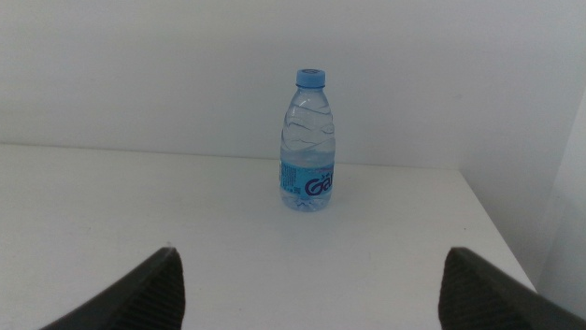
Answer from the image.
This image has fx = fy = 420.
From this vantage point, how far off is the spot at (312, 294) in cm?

38.1 centimeters.

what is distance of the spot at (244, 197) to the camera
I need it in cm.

54.3 centimeters.

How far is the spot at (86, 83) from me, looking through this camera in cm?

61.5 centimeters.

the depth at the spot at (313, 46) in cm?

57.9 centimeters.

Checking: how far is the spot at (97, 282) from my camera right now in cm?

38.2 centimeters.

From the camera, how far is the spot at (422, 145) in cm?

63.6 centimeters.

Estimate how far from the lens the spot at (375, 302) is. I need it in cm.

37.8 centimeters.

